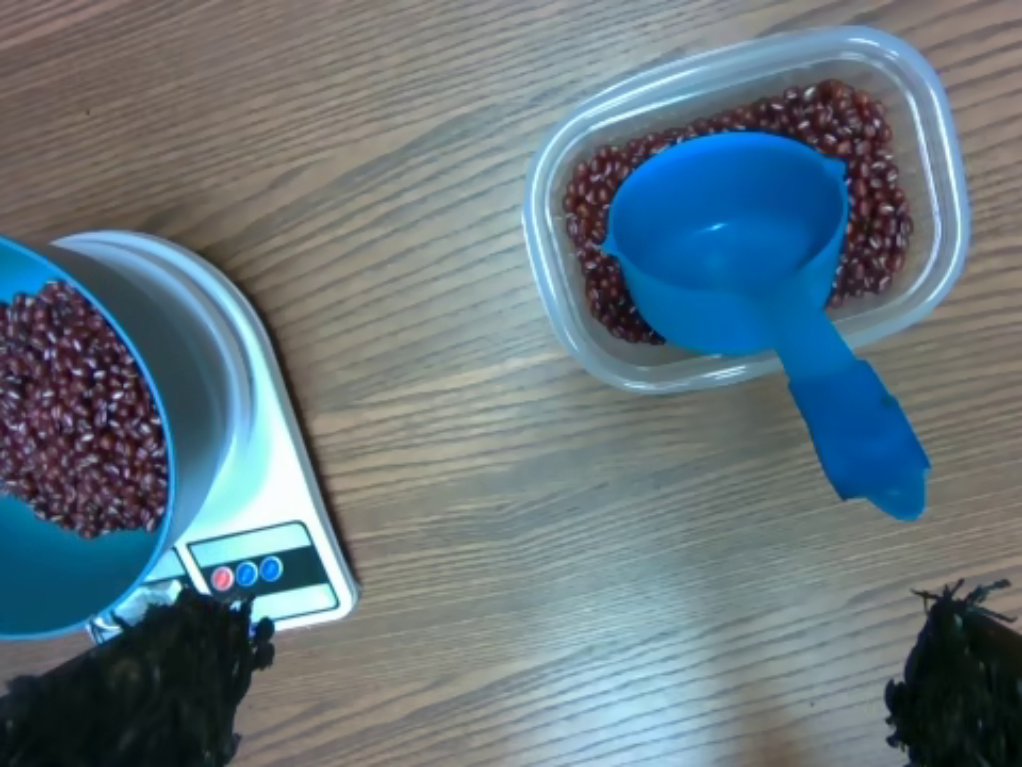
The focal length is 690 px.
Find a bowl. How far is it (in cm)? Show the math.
Location: (11, 582)
Opposite edges: (69, 252), (69, 629)
Size in pixels = 629 - 252 = 377 px
Actual size ≈ 15.4 cm
Distance from the camera = focal length × actual size / size in pixels = 690 × 15.4 / 377 = 28.2 cm
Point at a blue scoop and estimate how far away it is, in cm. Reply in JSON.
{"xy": [731, 205], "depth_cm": 29.3}
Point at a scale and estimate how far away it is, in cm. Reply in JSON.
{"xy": [258, 550], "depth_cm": 35.6}
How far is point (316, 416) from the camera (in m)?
0.360
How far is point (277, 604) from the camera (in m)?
0.366
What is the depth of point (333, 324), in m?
0.350
